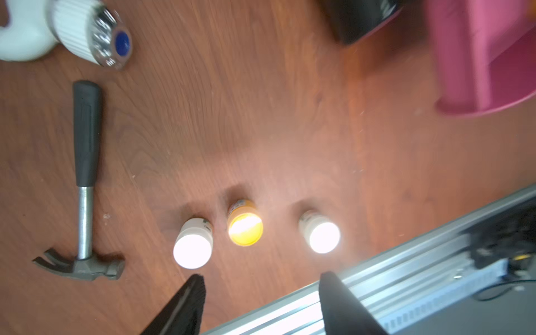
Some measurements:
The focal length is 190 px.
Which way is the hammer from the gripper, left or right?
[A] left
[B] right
[A] left
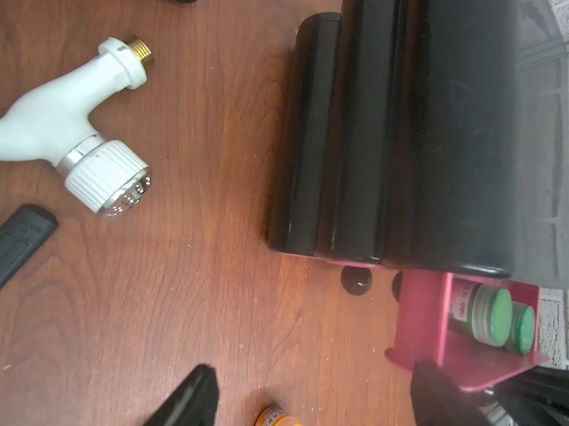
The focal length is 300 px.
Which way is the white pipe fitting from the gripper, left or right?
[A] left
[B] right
[A] left
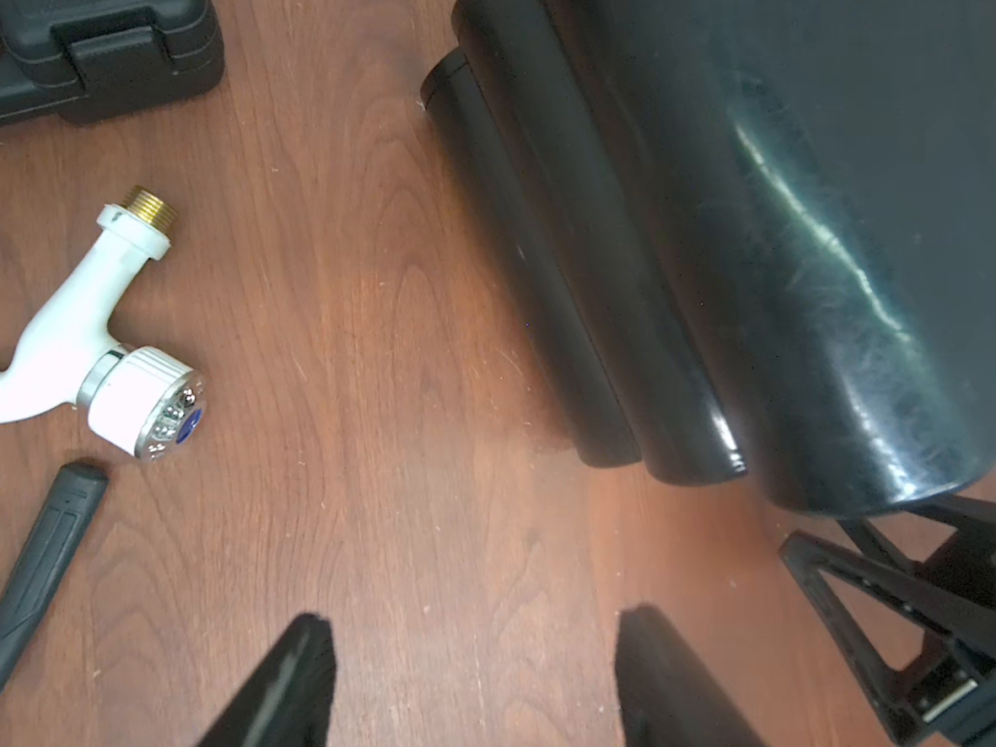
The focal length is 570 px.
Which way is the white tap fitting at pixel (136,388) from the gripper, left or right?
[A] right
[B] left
[B] left
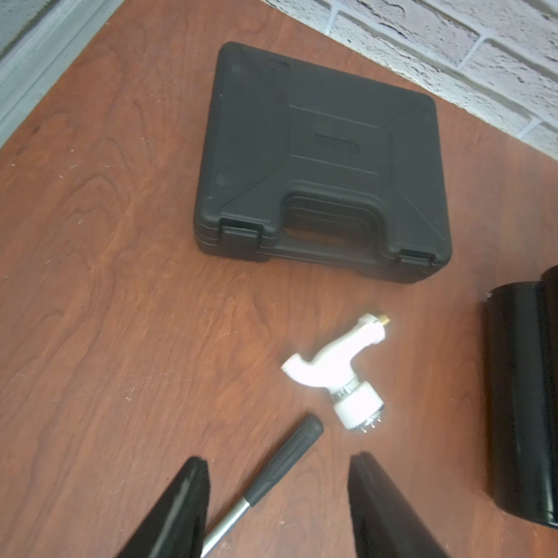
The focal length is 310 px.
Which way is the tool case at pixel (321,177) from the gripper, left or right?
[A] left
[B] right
[B] right
